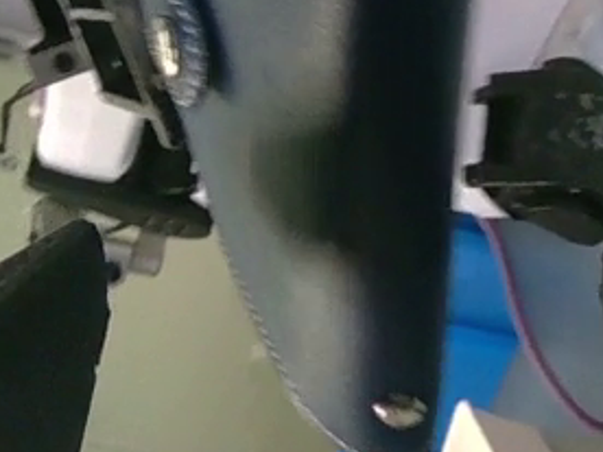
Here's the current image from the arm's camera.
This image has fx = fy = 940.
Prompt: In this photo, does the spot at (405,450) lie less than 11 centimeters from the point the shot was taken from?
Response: no

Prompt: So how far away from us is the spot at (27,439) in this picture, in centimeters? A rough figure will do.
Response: It's roughly 12 centimeters from the lens.

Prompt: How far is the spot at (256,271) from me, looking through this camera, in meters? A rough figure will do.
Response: It's roughly 0.15 meters from the lens.

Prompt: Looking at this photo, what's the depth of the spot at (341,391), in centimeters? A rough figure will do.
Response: It's roughly 14 centimeters from the lens.

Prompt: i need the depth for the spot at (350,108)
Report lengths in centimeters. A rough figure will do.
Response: It's about 11 centimeters away.

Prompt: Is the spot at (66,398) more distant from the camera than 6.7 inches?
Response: no

